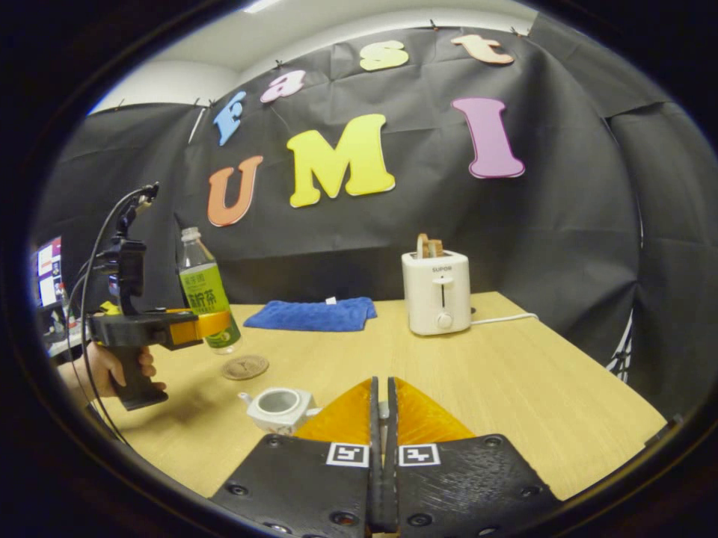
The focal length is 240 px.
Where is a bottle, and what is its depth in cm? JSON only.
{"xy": [200, 275], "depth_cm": 21.9}
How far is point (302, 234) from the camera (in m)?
0.699
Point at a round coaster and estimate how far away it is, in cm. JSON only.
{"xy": [250, 365], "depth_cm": 33.7}
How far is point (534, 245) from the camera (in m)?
0.553
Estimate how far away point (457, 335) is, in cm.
43.0
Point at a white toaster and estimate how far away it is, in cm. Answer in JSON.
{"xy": [435, 275], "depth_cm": 41.3}
